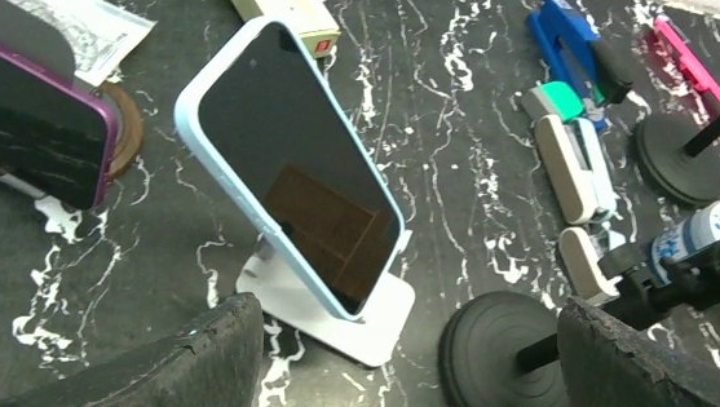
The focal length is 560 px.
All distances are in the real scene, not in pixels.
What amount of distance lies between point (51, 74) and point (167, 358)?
0.259 meters

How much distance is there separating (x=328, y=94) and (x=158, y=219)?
162 mm

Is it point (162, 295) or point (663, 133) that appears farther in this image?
point (663, 133)

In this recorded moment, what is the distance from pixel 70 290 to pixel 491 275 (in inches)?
11.21

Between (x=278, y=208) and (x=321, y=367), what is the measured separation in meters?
0.143

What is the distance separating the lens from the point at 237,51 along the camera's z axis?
238 mm

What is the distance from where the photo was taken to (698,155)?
1.792ft

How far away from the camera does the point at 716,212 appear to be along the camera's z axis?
1.425 ft

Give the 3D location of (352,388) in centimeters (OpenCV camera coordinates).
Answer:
(-0.4, 11.9, 35.4)

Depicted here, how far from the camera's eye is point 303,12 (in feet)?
1.499

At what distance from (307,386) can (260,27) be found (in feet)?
0.704

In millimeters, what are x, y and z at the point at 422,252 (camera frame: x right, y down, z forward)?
(48, 37, 419)

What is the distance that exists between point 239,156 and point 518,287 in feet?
0.891

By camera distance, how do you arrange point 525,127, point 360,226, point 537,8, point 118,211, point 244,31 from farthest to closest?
point 537,8, point 525,127, point 118,211, point 360,226, point 244,31

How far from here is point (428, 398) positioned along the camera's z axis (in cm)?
36.4

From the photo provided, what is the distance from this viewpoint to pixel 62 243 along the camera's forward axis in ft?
1.158

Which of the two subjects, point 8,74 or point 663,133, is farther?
point 663,133

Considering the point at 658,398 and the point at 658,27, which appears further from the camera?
the point at 658,27

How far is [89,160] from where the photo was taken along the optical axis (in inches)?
12.55

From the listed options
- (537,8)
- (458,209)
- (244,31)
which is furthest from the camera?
(537,8)

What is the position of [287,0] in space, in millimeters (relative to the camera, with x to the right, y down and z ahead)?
(-55, -159, 458)

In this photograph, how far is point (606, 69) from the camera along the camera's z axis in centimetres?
50.6

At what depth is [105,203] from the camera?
0.373 meters
